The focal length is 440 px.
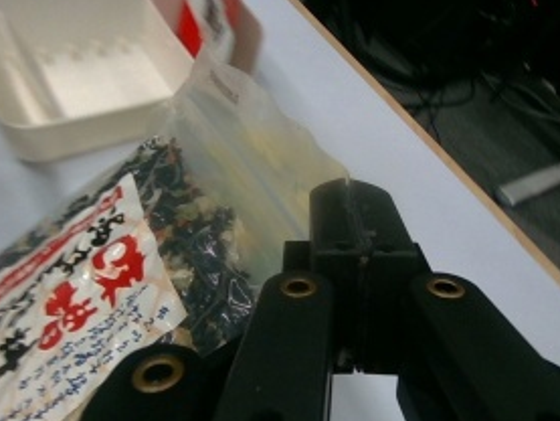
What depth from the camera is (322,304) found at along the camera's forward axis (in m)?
0.07

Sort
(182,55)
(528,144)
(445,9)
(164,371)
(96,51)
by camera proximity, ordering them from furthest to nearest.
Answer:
(528,144)
(445,9)
(96,51)
(182,55)
(164,371)

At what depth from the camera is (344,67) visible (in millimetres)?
560

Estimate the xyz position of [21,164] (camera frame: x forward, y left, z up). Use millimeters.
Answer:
(364, 209, 37)

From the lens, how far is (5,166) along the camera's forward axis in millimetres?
360

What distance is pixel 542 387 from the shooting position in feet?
0.16

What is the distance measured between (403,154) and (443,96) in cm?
139.7

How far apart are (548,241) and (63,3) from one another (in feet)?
4.89

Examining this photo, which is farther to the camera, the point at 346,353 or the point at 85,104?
the point at 85,104

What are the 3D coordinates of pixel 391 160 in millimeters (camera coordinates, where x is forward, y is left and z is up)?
(473, -122, 54)

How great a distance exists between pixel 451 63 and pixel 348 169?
143.7 centimetres

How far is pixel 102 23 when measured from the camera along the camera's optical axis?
17.13 inches

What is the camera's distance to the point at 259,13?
23.21 inches

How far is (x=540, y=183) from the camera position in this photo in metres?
1.49

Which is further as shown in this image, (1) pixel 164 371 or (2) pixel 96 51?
(2) pixel 96 51

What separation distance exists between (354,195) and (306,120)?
38.5cm

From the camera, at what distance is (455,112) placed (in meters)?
1.67

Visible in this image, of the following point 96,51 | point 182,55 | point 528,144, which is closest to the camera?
point 182,55

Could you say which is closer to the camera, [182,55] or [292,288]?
[292,288]

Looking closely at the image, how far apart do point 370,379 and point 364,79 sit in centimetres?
38.6

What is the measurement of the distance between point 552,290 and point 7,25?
55.9 cm

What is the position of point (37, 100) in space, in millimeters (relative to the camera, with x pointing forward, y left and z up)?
(397, 214, 98)

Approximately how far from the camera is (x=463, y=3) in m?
1.37
